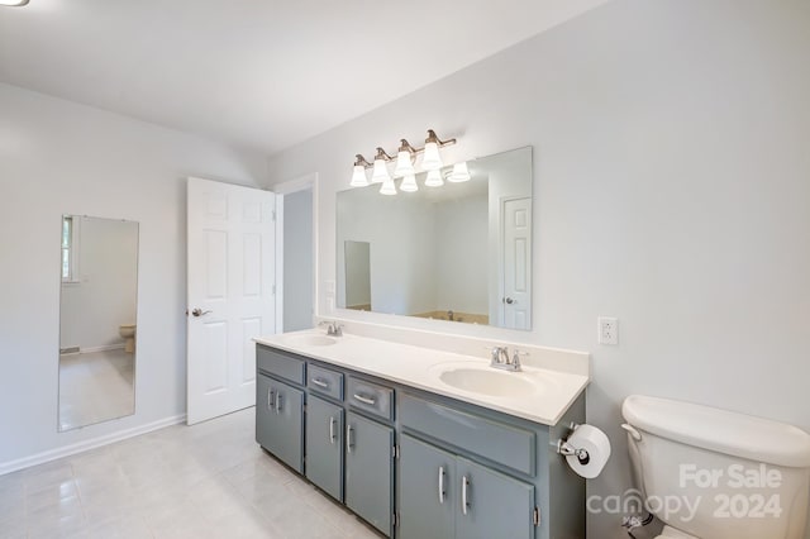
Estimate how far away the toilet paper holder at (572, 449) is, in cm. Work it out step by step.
Edges: (579, 424), (579, 461)
Physical span ≈ 13.1 cm
Span in pixels = 461 - 424 = 37 px
Focal length ≈ 350 px
Depth = focal length * physical span / span in pixels = 350 * 13.1 / 37 = 123.9 cm
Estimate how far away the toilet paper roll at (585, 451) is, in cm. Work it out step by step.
Edges: (586, 423), (586, 479)
Physical span ≈ 19.4 cm
Span in pixels = 479 - 423 = 56 px
Depth = focal length * physical span / span in pixels = 350 * 19.4 / 56 = 121.2 cm
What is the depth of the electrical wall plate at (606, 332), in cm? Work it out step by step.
Edges: (608, 317), (608, 345)
Physical span ≈ 12.0 cm
Span in pixels = 345 - 317 = 28 px
Depth = focal length * physical span / span in pixels = 350 * 12.0 / 28 = 150.0 cm
